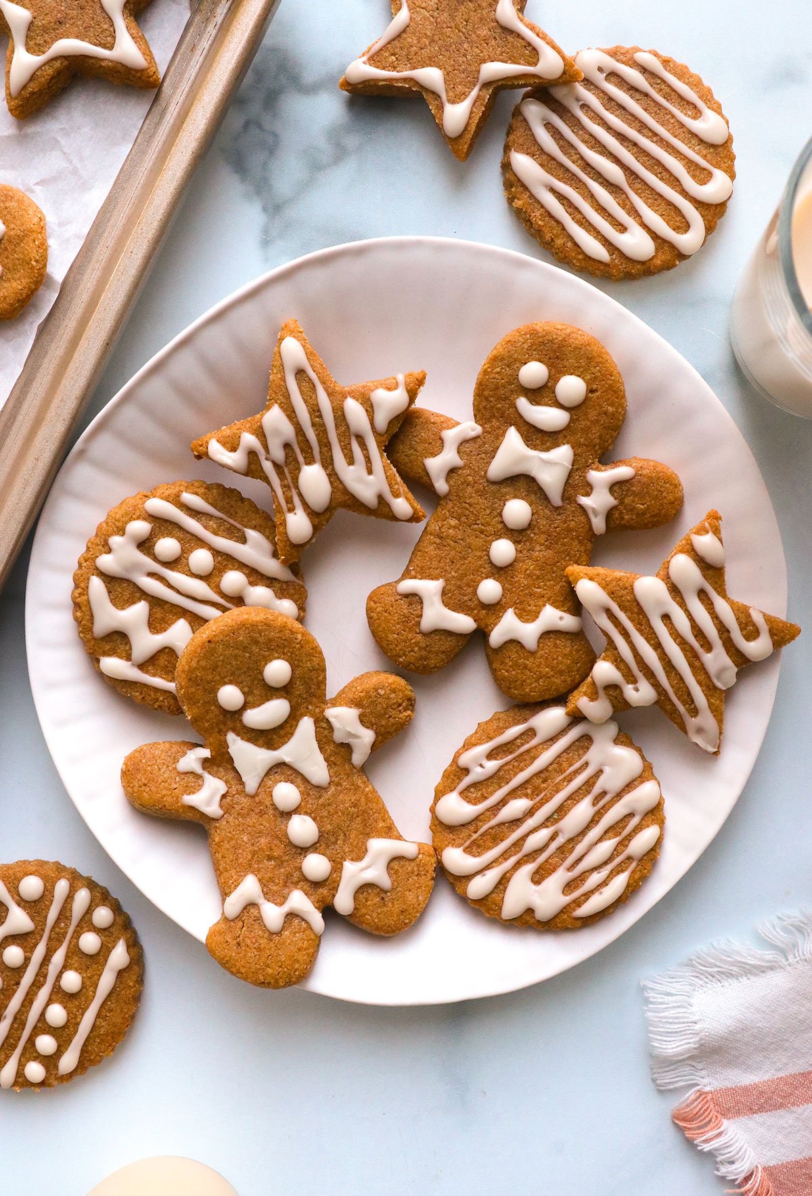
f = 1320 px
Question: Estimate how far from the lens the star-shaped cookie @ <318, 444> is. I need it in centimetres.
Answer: Estimated at 38.9 cm.

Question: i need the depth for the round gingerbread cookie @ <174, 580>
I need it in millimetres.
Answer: Its depth is about 395 mm.

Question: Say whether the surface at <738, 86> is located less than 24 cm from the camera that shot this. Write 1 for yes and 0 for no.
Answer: 0

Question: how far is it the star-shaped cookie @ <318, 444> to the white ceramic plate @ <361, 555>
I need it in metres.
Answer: That's roughly 0.040 m.

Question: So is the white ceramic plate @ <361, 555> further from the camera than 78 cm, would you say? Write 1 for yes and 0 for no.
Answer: 0

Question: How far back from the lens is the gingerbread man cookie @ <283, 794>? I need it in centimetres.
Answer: That's 39.0 cm.

